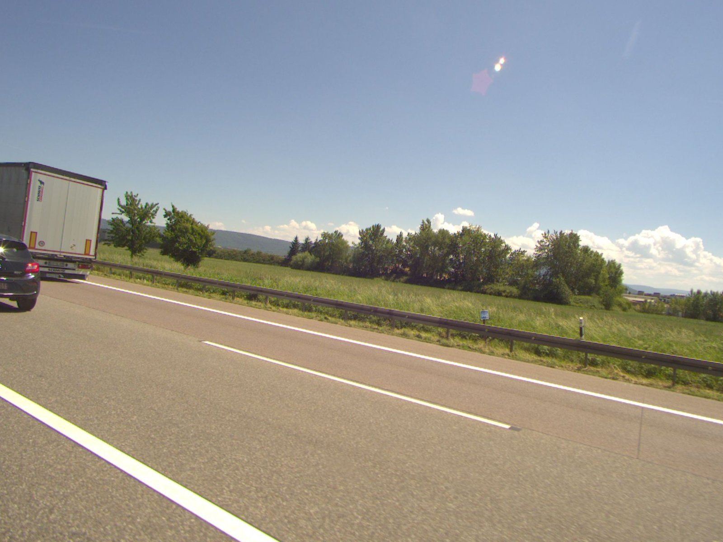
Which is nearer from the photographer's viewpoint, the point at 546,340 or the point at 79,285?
the point at 546,340

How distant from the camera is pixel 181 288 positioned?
21976 millimetres

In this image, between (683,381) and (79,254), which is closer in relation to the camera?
(683,381)

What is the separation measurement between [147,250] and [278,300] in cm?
1986

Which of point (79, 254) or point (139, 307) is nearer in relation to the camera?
point (139, 307)

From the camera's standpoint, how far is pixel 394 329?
1495cm

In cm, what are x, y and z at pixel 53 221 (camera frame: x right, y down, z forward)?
(-1068, -164, 1596)

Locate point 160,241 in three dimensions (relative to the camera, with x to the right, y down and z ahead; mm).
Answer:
(-15689, -2207, 35512)

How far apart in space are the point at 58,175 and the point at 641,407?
18.4 m

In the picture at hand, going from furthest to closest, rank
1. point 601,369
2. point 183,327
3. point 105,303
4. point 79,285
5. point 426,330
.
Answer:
1. point 79,285
2. point 426,330
3. point 105,303
4. point 601,369
5. point 183,327

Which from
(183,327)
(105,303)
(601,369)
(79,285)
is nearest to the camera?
(183,327)

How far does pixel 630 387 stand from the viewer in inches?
385

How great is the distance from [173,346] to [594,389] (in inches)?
323

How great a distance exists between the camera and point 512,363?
11.1 meters

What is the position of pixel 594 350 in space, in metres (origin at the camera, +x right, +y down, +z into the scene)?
(6.06, 1.99, 11.33)

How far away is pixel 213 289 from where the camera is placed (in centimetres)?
2253

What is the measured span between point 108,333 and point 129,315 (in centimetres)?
278

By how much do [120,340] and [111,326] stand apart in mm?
1595

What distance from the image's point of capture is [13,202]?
1667 cm

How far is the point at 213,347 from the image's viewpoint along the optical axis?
26.8 ft

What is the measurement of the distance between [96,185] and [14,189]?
2688mm

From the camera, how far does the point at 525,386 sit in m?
8.18

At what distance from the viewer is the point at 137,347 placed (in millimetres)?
7304
